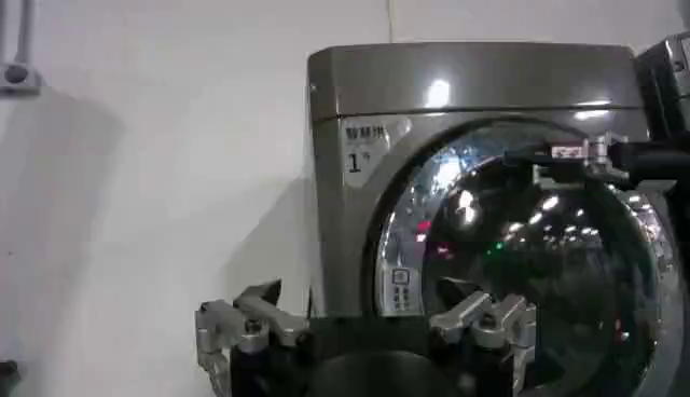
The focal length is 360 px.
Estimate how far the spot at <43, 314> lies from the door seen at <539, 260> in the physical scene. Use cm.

146.9

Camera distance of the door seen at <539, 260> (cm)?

67.9

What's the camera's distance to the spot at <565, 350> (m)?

0.659

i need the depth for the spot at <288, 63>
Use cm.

151.5

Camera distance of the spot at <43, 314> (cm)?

116.0

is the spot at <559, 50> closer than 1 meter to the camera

Yes.

